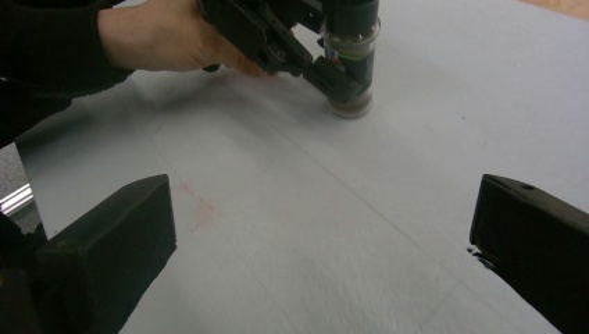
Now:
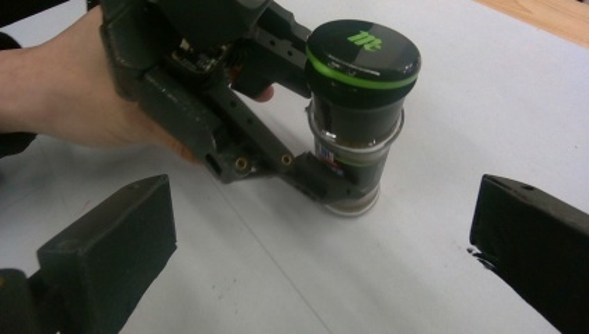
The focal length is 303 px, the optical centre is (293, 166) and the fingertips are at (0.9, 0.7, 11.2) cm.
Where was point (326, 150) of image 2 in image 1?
[332, 50]
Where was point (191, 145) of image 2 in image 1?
[247, 49]
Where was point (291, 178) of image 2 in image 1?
[311, 71]
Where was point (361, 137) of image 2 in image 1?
[354, 32]
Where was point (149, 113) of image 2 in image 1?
[221, 31]
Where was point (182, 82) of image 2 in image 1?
[246, 3]
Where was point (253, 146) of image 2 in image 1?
[286, 47]
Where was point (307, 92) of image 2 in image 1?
[319, 27]
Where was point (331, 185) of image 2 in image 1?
[337, 78]
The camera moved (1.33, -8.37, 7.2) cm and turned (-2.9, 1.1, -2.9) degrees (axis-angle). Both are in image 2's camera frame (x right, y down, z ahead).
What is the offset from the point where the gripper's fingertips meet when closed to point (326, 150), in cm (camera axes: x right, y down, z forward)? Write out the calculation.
Same point in image 1: (332, 50)
Lens distortion: small
Without the rotation = (332, 50) rotated by (2.9, -1.1, 2.9) degrees = (333, 34)
Disparity in y = 34 - 150 = -116 px
Pixels from centre = 34 - 166 = -132 px
Depth = (focal length * move down - pixels from centre * move ahead) / disparity = (303 * (-8.37) - (-132) * 7.2) / (-116) = (-2536.11 - (-950.4)) / (-116) = -1585.71 / (-116) = 13.7 cm
Right of the camera = (x - centre x) * depth / focal length = (326 - 293) * 13.7 / 303 = 1.5 cm
Down from the camera = (y - centre y) * depth / focal length = (150 - 166) * 13.7 / 303 = -0.7 cm
Offset = (right, down, depth) - fingertips = (1.5, -0.7, 13.7) - (0.9, 0.7, 11.2) = (0.6, -1.4, 2.5) cm
Between the fingers? no
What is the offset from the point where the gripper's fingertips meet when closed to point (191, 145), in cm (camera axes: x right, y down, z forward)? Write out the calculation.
Same point in image 1: (247, 49)
Lens distortion: small
Without the rotation = (247, 49) rotated by (2.9, -1.1, 2.9) degrees = (247, 28)
Disparity in y = 28 - 145 = -117 px
Pixels from centre = 28 - 166 = -138 px
Depth = (focal length * move down - pixels from centre * move ahead) / disparity = (303 * (-8.37) - (-138) * 7.2) / (-117) = (-2536.11 - (-993.6)) / (-117) = -1542.51 / (-117) = 13.2 cm
Right of the camera = (x - centre x) * depth / focal length = (191 - 293) * 13.2 / 303 = -4.4 cm
Down from the camera = (y - centre y) * depth / focal length = (145 - 166) * 13.2 / 303 = -0.9 cm
Offset = (right, down, depth) - fingertips = (-4.4, -0.9, 13.2) - (0.9, 0.7, 11.2) = (-5.3, -1.6, 2.0) cm
Between the fingers? no
